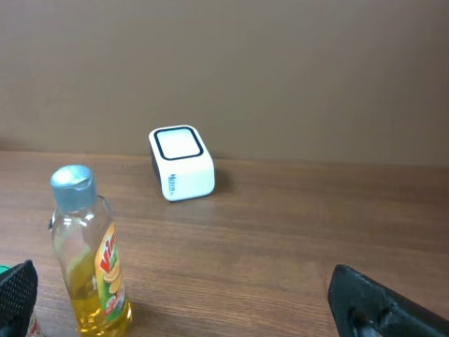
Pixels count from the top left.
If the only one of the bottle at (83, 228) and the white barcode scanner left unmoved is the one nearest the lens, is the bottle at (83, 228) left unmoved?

yes

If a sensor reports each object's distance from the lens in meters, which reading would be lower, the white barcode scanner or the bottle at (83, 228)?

the bottle

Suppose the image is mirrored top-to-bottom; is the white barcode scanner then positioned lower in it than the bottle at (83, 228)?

yes

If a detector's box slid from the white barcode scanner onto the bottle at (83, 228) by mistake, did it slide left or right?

left

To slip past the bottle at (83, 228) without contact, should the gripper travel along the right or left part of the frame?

right

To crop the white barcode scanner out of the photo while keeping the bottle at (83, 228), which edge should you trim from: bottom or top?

top

